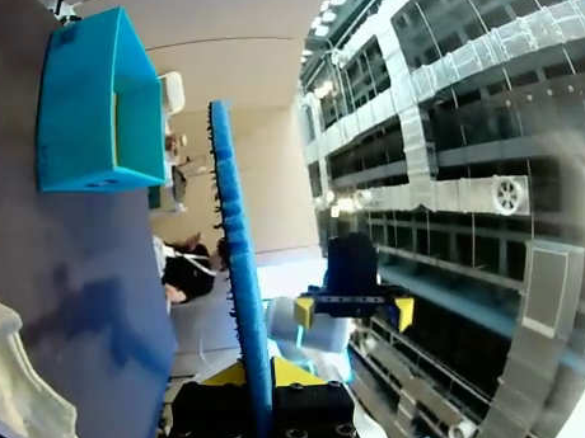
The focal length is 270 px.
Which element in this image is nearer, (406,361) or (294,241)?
(294,241)

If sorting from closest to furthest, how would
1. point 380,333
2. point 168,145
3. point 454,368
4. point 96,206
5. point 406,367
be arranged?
point 96,206
point 168,145
point 454,368
point 406,367
point 380,333

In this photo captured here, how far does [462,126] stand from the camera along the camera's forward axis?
368.6 centimetres

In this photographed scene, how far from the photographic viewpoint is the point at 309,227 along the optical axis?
2.57 metres

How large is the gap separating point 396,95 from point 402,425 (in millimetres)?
6963

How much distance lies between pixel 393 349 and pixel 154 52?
6.79 m

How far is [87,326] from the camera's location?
1.140 feet

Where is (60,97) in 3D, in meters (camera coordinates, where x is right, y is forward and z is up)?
(-0.333, 0.258, 0.202)

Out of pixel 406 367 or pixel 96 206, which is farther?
pixel 406 367

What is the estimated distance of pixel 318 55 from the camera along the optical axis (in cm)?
598.5

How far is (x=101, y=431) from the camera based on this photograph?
261 millimetres

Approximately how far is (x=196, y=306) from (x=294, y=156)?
169.3cm

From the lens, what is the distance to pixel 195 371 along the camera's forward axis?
1.99 meters

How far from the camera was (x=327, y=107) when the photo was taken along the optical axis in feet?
21.85

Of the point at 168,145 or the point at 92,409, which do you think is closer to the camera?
the point at 92,409

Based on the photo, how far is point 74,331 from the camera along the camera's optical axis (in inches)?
11.88

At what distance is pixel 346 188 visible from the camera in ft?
22.20

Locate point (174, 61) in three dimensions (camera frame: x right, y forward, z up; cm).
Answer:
(-97.5, 192.2, 143.9)

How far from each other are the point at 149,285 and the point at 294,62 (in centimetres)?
229.4

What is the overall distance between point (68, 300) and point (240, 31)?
7.465 ft

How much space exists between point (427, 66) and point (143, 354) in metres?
4.88

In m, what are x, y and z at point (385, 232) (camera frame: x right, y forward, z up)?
(2.199, 6.061, -0.283)

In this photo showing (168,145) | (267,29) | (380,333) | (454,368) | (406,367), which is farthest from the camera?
(380,333)
